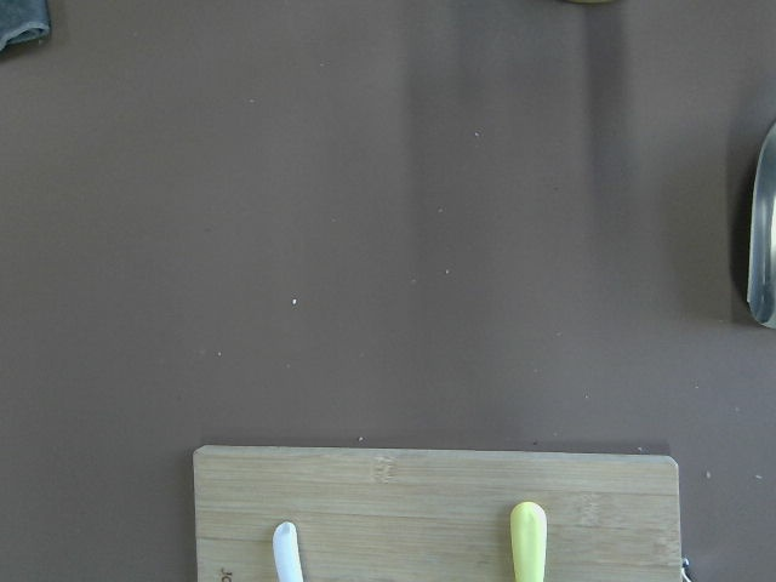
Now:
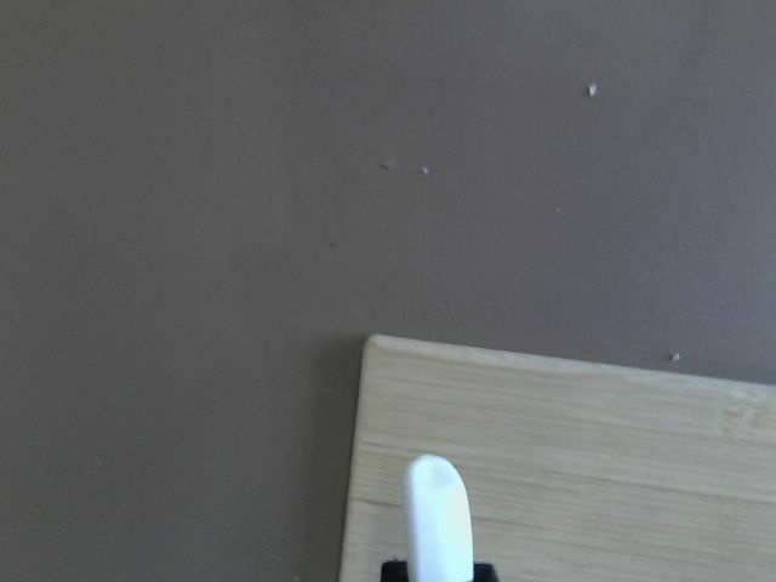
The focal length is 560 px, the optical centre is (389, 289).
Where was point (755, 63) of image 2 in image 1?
[371, 274]
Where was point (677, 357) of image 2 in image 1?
[361, 438]
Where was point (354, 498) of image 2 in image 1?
[198, 537]
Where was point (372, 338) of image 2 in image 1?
[197, 449]
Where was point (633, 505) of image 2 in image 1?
[337, 525]
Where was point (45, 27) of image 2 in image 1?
[26, 302]
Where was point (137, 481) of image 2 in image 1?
[98, 540]
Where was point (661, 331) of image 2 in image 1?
[350, 425]
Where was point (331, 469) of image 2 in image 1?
[194, 523]
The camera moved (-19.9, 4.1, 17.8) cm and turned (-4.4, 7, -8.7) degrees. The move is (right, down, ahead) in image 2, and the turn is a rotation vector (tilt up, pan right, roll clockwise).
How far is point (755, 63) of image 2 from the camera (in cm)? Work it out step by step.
Same point in image 1: (371, 274)
Lens distortion: small
With the camera's turn undone = (371, 274) rotated by (4.4, -7, 8.7) degrees = (308, 223)
Parallax in x = 308 - 755 = -447 px
Pixels from centre = 308 - 389 = -81 px
Depth = (focal length * move right - pixels from centre * move ahead) / parallax = (560 * (-19.9) - (-81) * 17.8) / (-447) = (-11144 - (-1441.8)) / (-447) = -9702.2 / (-447) = 21.7 cm
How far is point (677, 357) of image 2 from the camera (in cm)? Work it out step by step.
Same point in image 1: (361, 438)
Lens distortion: small
With the camera's turn undone = (361, 438) rotated by (4.4, -7, 8.7) degrees = (274, 384)
Parallax in x = 274 - 677 = -403 px
Pixels from centre = 274 - 389 = -115 px
Depth = (focal length * move right - pixels from centre * move ahead) / parallax = (560 * (-19.9) - (-115) * 17.8) / (-403) = (-11144 - (-2047)) / (-403) = -9097 / (-403) = 22.6 cm
